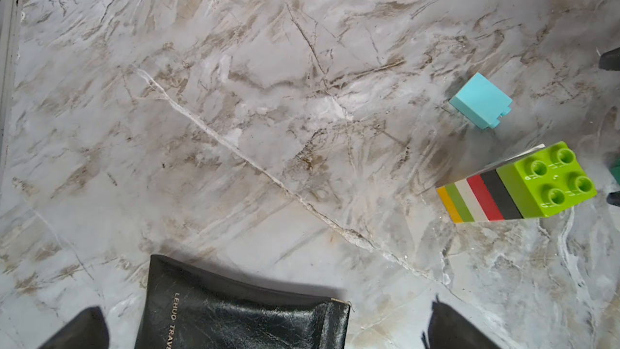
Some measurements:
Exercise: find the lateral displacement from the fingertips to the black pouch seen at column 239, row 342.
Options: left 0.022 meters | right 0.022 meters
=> left 0.022 meters
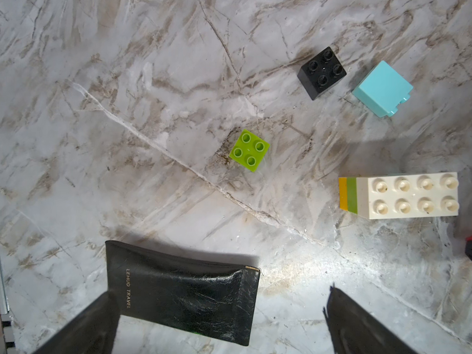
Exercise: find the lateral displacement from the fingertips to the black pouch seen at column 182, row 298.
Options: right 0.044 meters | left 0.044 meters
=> left 0.044 meters
